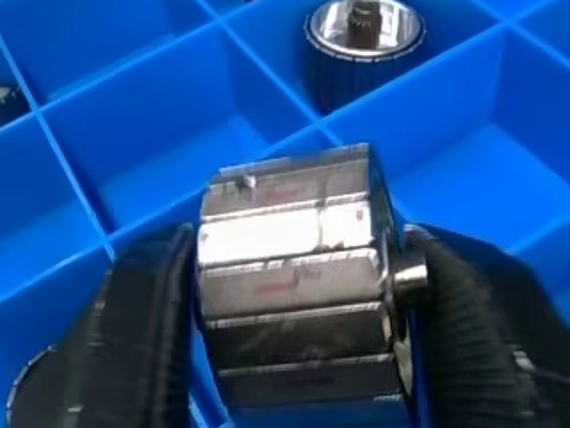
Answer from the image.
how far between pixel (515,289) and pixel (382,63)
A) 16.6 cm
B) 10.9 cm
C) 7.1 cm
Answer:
B
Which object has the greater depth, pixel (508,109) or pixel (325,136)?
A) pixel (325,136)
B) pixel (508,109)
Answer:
B
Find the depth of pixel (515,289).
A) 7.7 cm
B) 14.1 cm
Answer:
A
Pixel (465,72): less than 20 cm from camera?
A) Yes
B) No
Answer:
A
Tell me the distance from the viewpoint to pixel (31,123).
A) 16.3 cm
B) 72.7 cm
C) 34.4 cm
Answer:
A
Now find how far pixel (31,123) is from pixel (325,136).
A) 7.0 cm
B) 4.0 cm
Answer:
A
